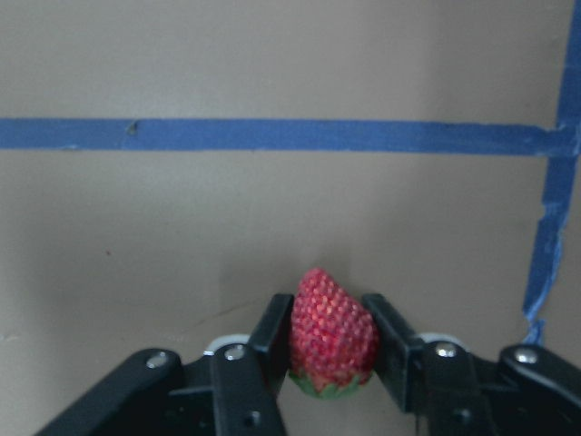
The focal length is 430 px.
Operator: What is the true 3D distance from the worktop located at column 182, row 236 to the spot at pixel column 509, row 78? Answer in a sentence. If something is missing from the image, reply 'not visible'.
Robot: A straight line from the worktop located at column 182, row 236 to the spot at pixel column 509, row 78 would be 11.7cm long.
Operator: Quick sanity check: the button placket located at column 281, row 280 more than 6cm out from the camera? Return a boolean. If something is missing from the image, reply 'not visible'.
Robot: not visible
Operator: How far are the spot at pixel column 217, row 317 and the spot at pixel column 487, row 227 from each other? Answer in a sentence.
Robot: Measured in 3D, the distance from the spot at pixel column 217, row 317 to the spot at pixel column 487, row 227 is 9.9cm.
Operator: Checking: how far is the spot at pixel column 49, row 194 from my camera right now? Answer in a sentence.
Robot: The distance from the camera to the spot at pixel column 49, row 194 is 14.0cm.
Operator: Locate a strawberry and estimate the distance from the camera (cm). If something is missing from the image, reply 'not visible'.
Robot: column 333, row 328, 12.8cm
